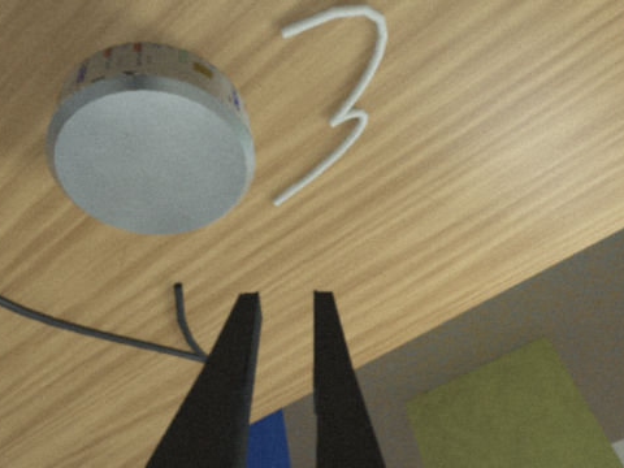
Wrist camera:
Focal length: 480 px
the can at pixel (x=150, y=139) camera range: 19.4 cm
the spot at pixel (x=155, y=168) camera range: 20.4 cm
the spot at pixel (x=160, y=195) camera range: 21.5 cm
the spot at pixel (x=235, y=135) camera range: 19.9 cm
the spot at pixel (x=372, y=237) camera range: 31.7 cm
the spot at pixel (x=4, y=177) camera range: 23.4 cm
